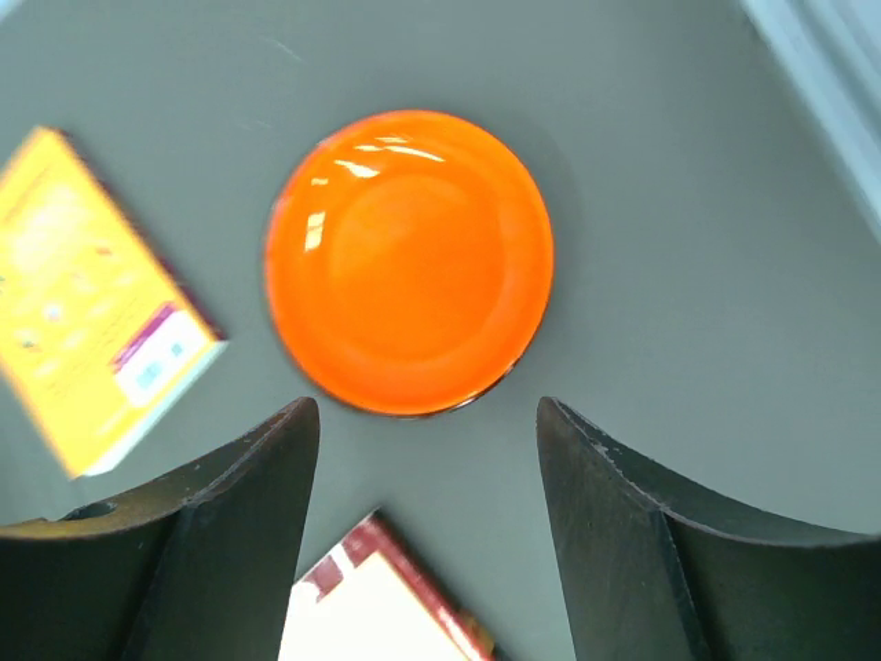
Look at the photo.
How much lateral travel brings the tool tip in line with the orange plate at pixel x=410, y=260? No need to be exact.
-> 0.01 m to the left
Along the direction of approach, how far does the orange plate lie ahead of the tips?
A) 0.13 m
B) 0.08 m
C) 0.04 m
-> A)
